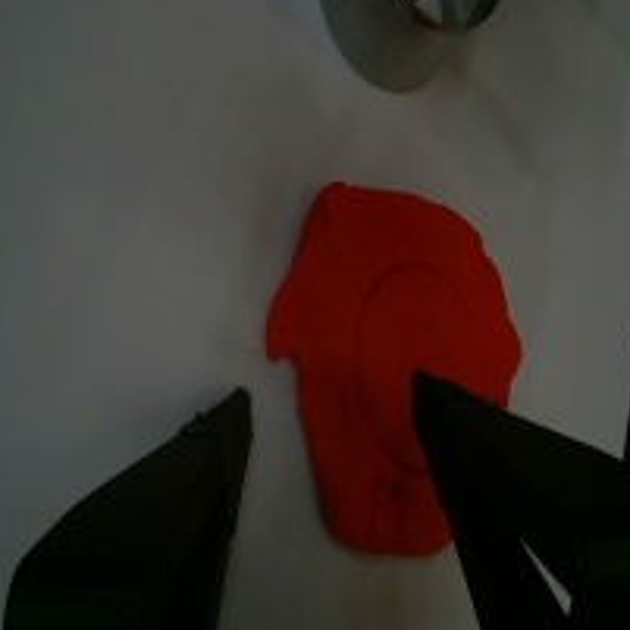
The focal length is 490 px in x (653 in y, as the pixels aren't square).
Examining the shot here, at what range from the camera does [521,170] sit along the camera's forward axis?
0.678ft

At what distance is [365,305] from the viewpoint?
0.537ft

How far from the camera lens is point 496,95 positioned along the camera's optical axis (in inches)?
8.09

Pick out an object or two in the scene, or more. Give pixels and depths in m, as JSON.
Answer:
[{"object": "board", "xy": [105, 217], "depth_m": 0.145}]

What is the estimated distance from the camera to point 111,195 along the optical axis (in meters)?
0.146

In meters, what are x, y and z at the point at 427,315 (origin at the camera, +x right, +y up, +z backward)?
(0.040, 0.000, -0.172)

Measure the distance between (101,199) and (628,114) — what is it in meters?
0.237

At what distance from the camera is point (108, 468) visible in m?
0.138

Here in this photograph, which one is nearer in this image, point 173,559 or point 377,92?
point 173,559

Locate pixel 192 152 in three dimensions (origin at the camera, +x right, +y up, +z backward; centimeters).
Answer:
(-3.9, 3.8, -15.6)

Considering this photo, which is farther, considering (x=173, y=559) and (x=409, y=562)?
(x=409, y=562)

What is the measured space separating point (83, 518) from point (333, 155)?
0.123 m

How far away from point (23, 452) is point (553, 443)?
131mm

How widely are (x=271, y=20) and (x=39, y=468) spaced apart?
12.9cm

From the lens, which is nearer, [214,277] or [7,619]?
[7,619]

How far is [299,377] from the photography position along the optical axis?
0.515 feet

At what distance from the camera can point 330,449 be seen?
15.7 centimetres

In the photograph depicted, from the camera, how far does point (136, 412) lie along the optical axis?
0.142 metres
